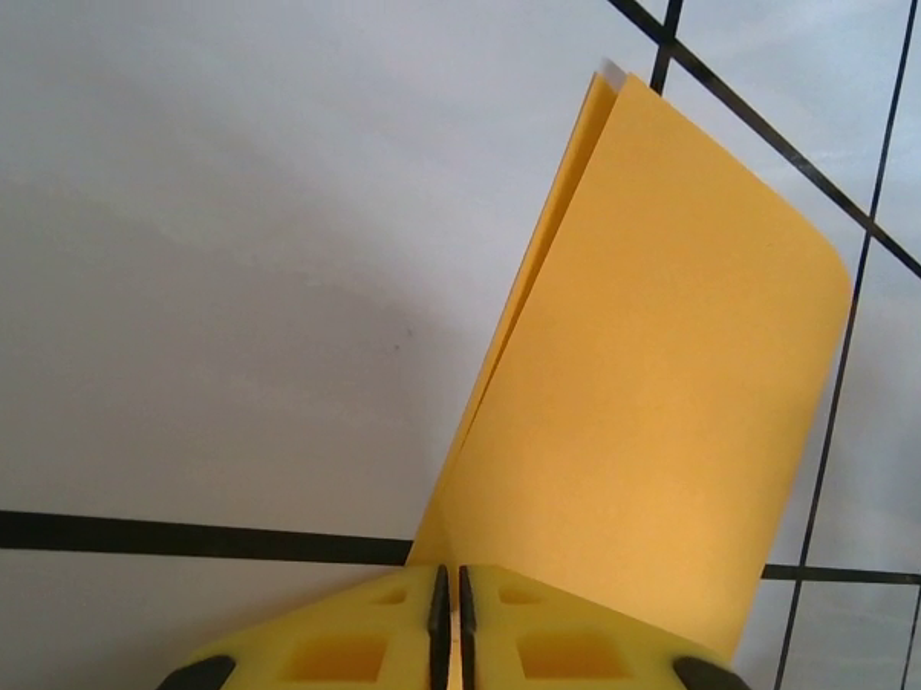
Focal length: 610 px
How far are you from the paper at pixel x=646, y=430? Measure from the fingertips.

The fingertips are 5.2 cm from the paper at pixel x=646, y=430.

